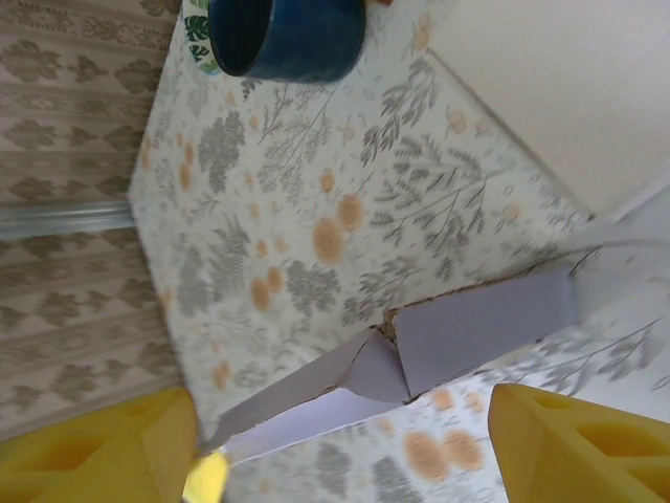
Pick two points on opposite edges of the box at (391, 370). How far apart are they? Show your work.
Real span: about 2.8 cm
Edge pixels: (371, 327), (407, 403)
Span in pixels = sqrt((407 - 371)^2 + (403 - 327)^2) = 84 px
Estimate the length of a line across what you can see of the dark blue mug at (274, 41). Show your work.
Real span: about 11.4 cm
Edge pixels: (210, 41), (362, 41)
Span in pixels = 362 - 210 = 152 px
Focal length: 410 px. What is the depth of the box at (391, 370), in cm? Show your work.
Distance from the camera = focal length * real span / span in pixels = 410 * 2.8 / 84 = 13.7 cm
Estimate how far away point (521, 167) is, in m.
0.232
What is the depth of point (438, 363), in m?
0.147
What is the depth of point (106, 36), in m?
0.539
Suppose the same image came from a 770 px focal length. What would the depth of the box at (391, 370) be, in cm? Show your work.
Distance from the camera = focal length * real span / span in pixels = 770 * 2.8 / 84 = 25.7 cm
